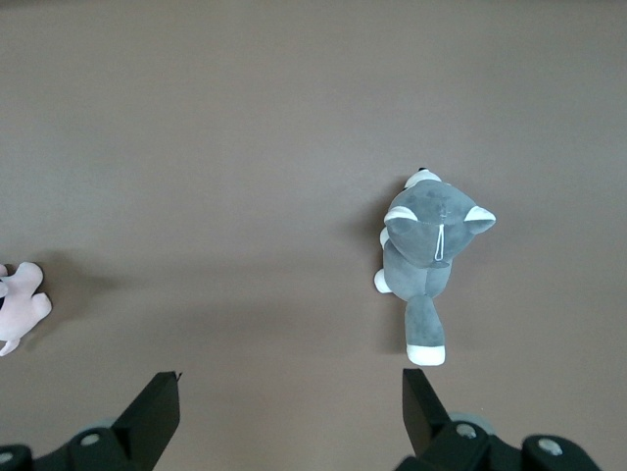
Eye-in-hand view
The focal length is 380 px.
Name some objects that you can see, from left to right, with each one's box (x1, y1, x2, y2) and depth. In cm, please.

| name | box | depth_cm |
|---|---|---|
| pink plush toy | [0, 262, 52, 356] | 57.8 |
| gray plush toy | [374, 169, 496, 366] | 46.9 |

